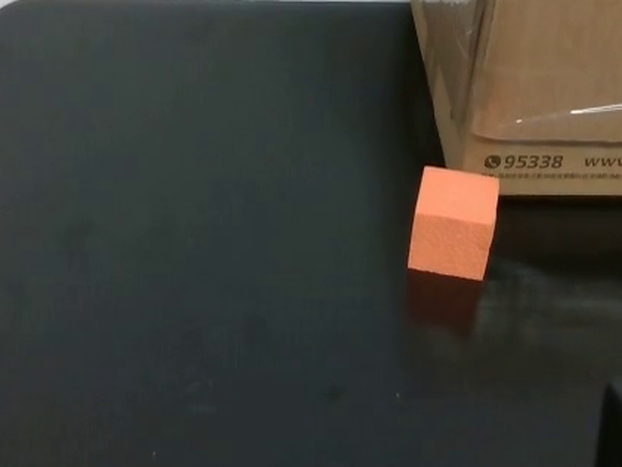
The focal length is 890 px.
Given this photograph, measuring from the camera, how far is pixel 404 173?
49.0 cm

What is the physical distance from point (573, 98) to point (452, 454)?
17.9cm

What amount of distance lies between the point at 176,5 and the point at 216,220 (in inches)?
9.09

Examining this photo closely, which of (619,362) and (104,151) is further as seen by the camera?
(104,151)

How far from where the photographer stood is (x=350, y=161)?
49.6 centimetres

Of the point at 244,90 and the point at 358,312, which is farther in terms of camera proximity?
the point at 244,90

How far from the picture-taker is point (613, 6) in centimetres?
38.9

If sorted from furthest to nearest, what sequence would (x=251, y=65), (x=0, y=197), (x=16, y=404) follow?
(x=251, y=65)
(x=0, y=197)
(x=16, y=404)

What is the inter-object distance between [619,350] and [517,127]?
0.381ft

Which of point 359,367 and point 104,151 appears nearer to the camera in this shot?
point 359,367

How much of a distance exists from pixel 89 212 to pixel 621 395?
1.258 feet

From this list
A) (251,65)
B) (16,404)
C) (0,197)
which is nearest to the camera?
(16,404)

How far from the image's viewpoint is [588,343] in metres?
0.402

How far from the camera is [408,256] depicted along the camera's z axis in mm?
440

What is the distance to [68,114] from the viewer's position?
1.712ft

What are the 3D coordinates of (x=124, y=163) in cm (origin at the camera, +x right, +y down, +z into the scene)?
(-10.2, -3.8, 48.9)

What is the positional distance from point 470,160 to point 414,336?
10.4cm

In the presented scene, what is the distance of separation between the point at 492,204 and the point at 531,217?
2.30 inches

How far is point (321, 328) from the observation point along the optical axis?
40.3 centimetres

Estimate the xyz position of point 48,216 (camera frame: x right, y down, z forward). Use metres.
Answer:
(-0.133, -0.009, 0.454)

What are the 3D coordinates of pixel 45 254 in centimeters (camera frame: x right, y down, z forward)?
(-12.8, 1.0, 43.4)

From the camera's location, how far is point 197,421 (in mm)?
364

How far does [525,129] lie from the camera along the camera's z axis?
0.436 m
